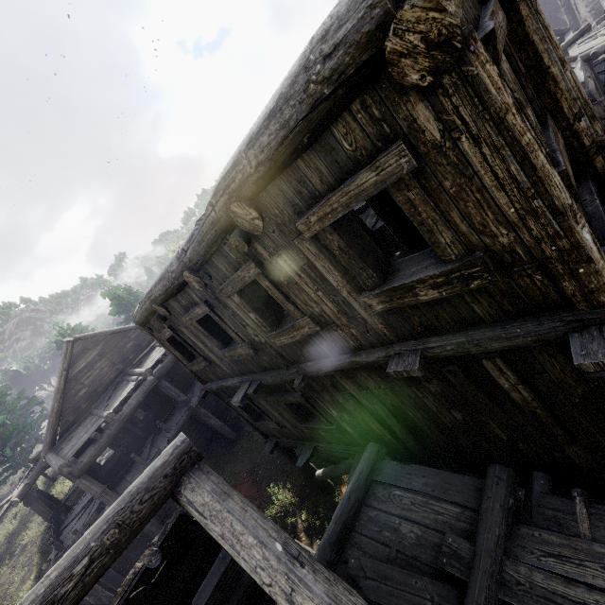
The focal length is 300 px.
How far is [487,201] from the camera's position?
2.28 m

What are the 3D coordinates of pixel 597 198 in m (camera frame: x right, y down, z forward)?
(3.19, -1.13, 3.26)

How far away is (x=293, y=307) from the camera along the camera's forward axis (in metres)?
4.38

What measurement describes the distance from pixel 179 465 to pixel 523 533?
4083 mm

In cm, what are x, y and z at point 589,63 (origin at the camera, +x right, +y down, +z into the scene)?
(1531, -1274, 1614)

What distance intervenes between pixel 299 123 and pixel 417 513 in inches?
206

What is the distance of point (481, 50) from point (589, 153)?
266 centimetres

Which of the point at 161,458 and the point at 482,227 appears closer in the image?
the point at 482,227

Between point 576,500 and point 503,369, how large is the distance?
1.80m

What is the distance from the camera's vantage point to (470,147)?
211 cm

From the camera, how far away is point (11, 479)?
37.8 meters

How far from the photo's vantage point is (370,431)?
5.89m

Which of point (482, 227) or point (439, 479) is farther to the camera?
point (439, 479)

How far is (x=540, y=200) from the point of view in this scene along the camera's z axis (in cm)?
212

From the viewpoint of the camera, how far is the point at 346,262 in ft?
10.9

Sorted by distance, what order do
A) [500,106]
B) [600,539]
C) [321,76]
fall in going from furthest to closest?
[600,539] → [321,76] → [500,106]

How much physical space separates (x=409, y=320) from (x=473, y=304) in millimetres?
723

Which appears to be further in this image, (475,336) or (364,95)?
(475,336)

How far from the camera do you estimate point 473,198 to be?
2314mm

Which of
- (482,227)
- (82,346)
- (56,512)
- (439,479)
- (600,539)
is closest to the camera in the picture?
(482,227)

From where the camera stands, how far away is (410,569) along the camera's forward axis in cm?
388

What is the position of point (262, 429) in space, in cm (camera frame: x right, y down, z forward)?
(-129, 407, 968)

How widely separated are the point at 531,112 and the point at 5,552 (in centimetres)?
3562
